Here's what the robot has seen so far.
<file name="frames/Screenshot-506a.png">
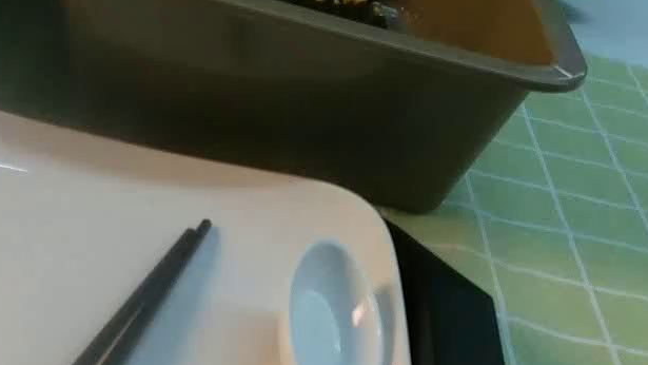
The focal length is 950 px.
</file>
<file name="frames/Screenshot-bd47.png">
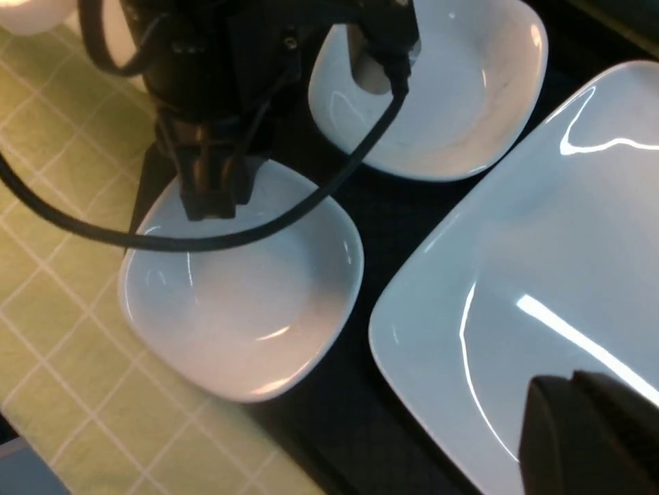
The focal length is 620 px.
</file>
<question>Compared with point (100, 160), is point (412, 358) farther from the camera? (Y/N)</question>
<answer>N</answer>
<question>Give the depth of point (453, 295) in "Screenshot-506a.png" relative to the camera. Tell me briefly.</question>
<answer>Somewhere near 34.7 centimeters.</answer>
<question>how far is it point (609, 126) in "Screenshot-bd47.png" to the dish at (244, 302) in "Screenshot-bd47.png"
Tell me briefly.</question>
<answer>Looks like 23.2 centimeters.</answer>
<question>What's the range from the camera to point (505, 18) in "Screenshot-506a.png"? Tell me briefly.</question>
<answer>46.8 centimeters or so.</answer>
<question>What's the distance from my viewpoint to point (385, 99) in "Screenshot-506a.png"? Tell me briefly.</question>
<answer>Close to 38.1 centimeters.</answer>
